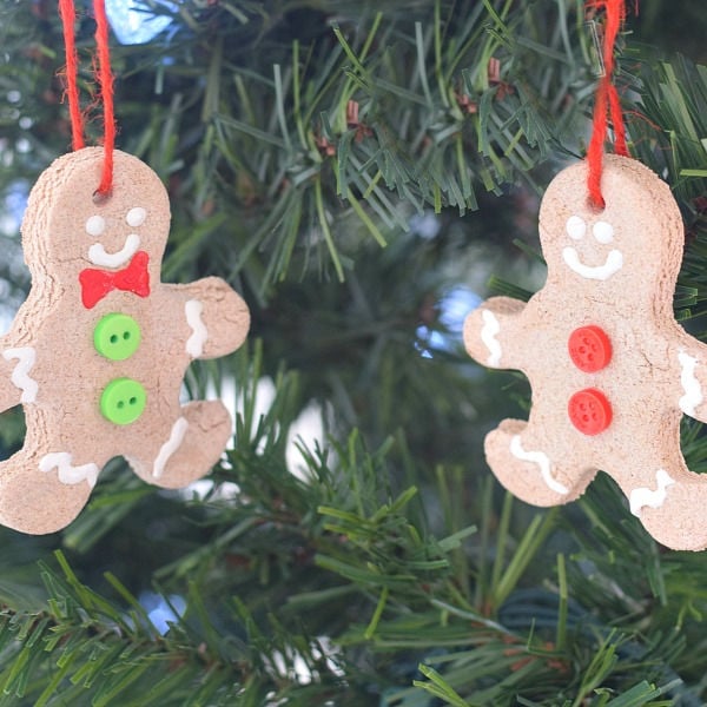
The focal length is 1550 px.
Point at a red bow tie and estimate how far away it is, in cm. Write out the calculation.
Location: (116, 281)
Opposite edges: (81, 291), (146, 271)
Apparent size = sqrt((146 - 81)^2 + (291 - 271)^2) = 68 px
True size: about 1.6 cm
Distance = focal length * true size / apparent size = 1550 * 1.6 / 68 = 36.5 cm
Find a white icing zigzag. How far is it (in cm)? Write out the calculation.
Location: (689, 384)
Opposite edges: (684, 351), (692, 416)
Apparent size = sqrt((692 - 684)^2 + (416 - 351)^2) = 65 px
True size: about 1.4 cm
Distance = focal length * true size / apparent size = 1550 * 1.4 / 65 = 33.4 cm
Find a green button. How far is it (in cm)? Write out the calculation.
Location: (117, 336)
Opposite edges: (93, 344), (139, 328)
Apparent size = sqrt((139 - 93)^2 + (344 - 328)^2) = 49 px
True size: about 1.2 cm
Distance = focal length * true size / apparent size = 1550 * 1.2 / 49 = 38.0 cm
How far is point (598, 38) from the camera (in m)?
0.346
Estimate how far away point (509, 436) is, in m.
0.384
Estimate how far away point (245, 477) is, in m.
0.411
